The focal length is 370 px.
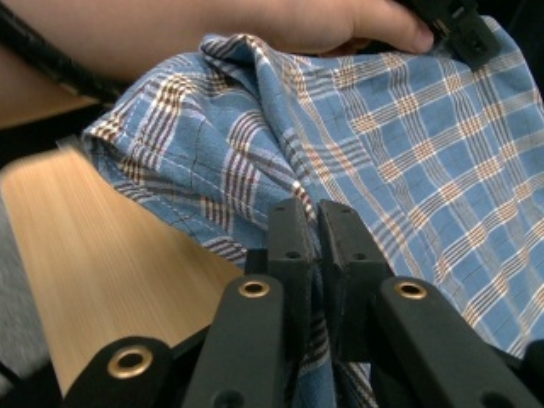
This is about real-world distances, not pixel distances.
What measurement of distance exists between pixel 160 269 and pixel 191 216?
0.139 m

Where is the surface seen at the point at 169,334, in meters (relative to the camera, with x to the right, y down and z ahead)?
(-0.063, 0.079, 0.226)

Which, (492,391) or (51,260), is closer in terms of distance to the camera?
(492,391)

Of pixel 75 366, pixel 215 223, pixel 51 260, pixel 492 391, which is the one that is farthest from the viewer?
pixel 51 260

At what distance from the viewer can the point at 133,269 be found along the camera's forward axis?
25.6 centimetres

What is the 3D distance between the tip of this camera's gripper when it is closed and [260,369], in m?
0.064

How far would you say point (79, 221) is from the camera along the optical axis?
0.279m

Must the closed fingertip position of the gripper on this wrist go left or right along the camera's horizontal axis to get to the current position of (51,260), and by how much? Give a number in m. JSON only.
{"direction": "left", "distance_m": 0.161}

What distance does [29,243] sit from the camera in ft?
0.858

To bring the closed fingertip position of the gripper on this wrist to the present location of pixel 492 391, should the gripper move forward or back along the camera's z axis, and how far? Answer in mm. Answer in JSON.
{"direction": "back", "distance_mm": 65}

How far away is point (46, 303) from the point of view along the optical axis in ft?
0.763

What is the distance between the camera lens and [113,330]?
22.4 centimetres

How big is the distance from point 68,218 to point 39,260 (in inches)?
1.56

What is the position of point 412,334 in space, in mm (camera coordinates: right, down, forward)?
(22, 20, 58)

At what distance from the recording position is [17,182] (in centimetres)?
30.0

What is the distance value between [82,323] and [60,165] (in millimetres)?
157

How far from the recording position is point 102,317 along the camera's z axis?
22.9cm

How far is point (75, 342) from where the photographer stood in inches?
8.54

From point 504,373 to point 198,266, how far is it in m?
0.231

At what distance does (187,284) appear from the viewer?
0.828ft

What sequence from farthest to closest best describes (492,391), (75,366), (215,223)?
(75,366), (215,223), (492,391)

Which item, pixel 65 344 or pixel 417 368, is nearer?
pixel 417 368

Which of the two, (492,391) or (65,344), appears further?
(65,344)

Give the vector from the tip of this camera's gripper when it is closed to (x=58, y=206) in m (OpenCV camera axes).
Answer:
(-0.176, -0.005, 0.175)

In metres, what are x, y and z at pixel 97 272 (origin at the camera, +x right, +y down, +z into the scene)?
(-0.118, 0.047, 0.251)

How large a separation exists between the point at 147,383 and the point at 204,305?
0.196 meters

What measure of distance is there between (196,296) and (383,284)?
19.6 cm
